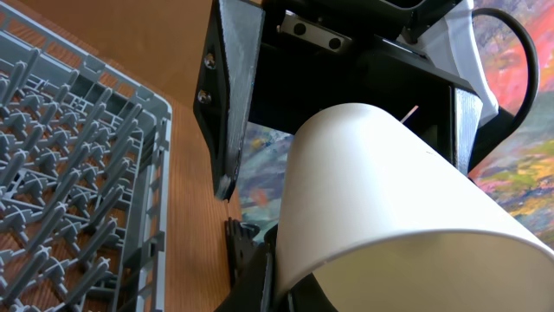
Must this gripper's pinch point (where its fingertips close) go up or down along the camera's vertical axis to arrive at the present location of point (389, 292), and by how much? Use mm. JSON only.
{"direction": "down", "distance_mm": 19}

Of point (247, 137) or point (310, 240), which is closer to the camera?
point (310, 240)

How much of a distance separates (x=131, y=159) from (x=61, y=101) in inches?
5.58

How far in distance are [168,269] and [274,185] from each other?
0.727 meters

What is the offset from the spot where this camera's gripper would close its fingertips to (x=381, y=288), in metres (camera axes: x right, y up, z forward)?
(0.042, -0.018, 0.016)

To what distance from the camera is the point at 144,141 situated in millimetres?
556

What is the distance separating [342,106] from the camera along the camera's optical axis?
4.91 inches

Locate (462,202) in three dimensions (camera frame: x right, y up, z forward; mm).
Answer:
(41, -10, 61)

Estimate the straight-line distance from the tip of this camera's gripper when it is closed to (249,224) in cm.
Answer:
54.7

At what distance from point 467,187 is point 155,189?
42.9 cm

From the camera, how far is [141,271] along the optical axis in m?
0.331

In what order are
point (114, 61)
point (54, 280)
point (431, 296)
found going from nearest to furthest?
point (431, 296)
point (54, 280)
point (114, 61)

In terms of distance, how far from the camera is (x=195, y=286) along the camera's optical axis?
1.476ft

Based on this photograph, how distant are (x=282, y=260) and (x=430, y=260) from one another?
63mm

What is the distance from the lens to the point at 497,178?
5.218 ft

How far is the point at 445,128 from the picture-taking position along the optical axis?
0.138 m

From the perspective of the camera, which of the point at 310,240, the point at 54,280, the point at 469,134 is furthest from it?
the point at 54,280

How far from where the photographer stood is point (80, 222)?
36.9cm

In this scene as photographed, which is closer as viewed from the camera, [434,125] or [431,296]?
[431,296]

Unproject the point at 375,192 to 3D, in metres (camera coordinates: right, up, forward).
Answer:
(0.024, -0.009, 0.069)

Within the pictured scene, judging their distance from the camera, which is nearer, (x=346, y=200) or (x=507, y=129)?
(x=346, y=200)

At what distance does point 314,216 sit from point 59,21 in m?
0.855

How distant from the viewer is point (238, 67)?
0.107 m

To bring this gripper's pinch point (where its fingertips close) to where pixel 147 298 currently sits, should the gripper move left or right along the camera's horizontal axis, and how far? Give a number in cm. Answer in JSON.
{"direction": "left", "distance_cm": 14.0}

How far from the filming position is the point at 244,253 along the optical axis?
0.546 meters

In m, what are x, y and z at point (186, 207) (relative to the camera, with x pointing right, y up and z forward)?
(-0.180, -0.100, 0.555)

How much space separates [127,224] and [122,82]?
0.934ft
